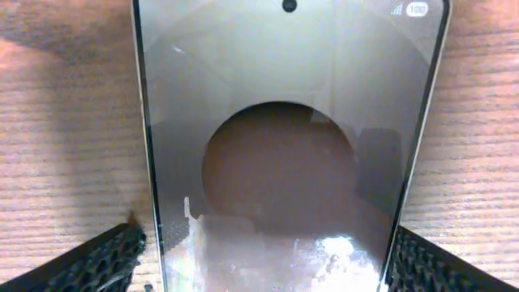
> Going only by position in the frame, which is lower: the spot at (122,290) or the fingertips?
the spot at (122,290)
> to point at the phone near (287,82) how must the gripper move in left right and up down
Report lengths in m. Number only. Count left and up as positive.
(-0.01, +0.05)
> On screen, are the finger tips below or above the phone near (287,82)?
below
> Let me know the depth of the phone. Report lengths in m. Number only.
0.08
